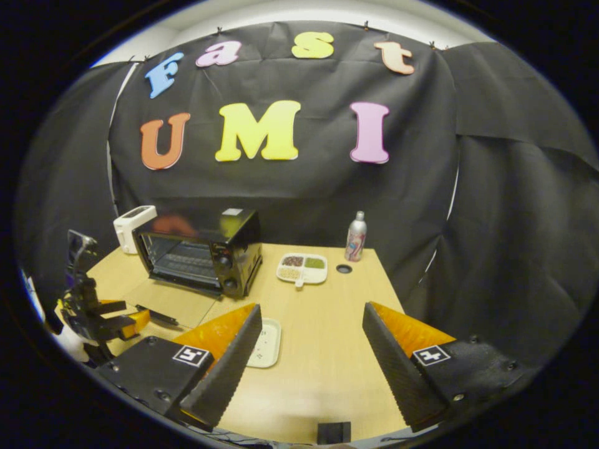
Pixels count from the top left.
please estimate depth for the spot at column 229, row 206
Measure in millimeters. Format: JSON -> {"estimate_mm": 838}
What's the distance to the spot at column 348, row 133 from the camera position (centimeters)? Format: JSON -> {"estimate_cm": 69.8}
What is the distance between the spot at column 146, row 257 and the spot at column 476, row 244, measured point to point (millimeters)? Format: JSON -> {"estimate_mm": 1168}
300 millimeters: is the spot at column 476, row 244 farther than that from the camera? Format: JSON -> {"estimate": true}
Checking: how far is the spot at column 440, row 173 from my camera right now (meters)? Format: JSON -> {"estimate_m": 0.700}
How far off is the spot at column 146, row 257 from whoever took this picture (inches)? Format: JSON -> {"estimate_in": 18.5}
